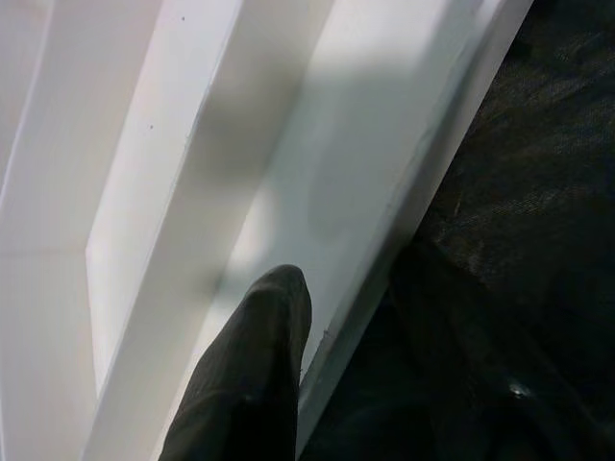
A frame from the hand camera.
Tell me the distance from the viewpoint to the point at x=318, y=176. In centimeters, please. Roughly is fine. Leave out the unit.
14
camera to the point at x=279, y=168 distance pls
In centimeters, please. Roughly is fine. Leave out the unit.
15
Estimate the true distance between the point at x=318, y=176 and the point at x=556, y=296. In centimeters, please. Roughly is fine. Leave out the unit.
8
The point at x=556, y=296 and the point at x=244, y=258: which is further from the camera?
point at x=244, y=258
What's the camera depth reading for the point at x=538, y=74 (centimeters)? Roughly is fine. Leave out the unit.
10
